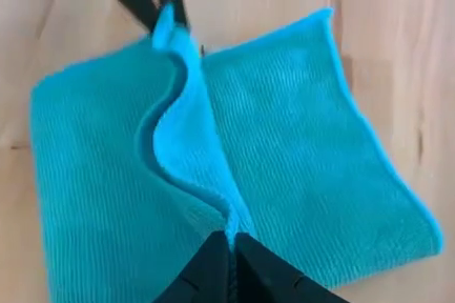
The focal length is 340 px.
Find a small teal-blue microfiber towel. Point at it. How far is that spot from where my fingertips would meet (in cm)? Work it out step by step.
Where the fingertips would meet: at (239, 246), depth: about 10.9 cm
Small teal-blue microfiber towel: at (145, 184), depth: about 16.9 cm
Forward = object depth - fingertip depth = 16.9 - 10.9 = 6.0 cm
Right of the fingertips: about -4.0 cm
Down from the fingertips: about -2.0 cm
Straight-line distance = sqrt(forward^2 + right^2 + down^2) = sqrt(6.0^2 + (-4.0)^2 + (-2.0)^2) = 7.5 cm
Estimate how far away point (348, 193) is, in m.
0.157
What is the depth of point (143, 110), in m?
0.185
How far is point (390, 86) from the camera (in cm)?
18.1
